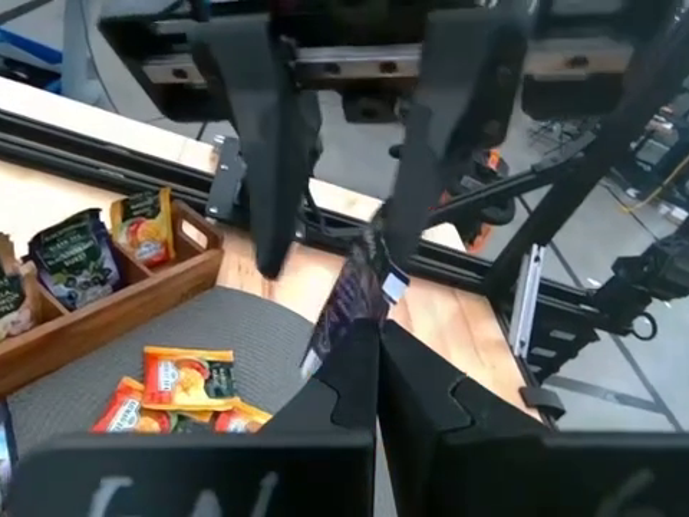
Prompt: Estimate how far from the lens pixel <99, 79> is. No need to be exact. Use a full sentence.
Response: Pixel <99, 79> appears at a camera distance of 79 in.

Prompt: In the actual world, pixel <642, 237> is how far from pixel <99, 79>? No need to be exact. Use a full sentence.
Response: The distance separating pixel <642, 237> and pixel <99, 79> is roughly 170 in.

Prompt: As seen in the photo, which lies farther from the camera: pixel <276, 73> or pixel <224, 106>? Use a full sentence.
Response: In terms of distance to the camera, between pixel <276, 73> and pixel <224, 106> the larger belongs to pixel <224, 106>.

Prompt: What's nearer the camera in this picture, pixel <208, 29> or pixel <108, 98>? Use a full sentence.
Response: Depth-wise, of pixel <208, 29> and pixel <108, 98>, the nearer is pixel <208, 29>.

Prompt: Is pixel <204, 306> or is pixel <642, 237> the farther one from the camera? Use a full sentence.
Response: Of pixel <204, 306> and pixel <642, 237>, the one sitting further away is pixel <642, 237>.

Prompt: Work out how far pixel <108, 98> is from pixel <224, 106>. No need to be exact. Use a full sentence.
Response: The Euclidean distance from pixel <108, 98> to pixel <224, 106> measures 93 in.

